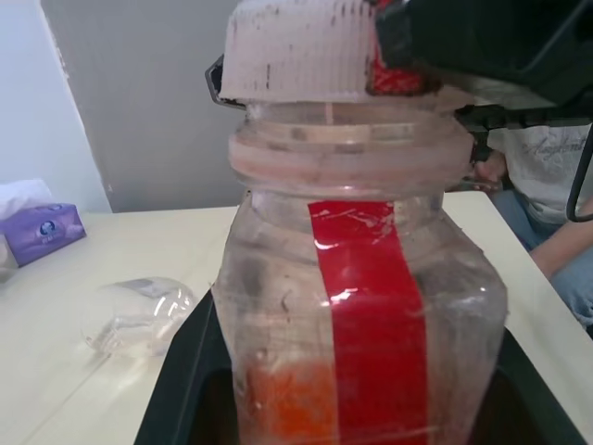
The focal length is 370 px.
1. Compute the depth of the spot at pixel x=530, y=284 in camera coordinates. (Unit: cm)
Depth: 34.3 centimetres.
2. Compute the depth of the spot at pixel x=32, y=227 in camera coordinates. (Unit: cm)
Depth: 58.3 centimetres.
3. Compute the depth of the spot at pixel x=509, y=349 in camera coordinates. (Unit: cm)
Depth: 6.7 centimetres.
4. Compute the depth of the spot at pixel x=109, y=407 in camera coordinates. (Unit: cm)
Depth: 27.9 centimetres.
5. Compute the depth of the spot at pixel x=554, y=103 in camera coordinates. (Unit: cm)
Depth: 6.9 centimetres.
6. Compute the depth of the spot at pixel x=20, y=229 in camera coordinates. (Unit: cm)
Depth: 57.2 centimetres.
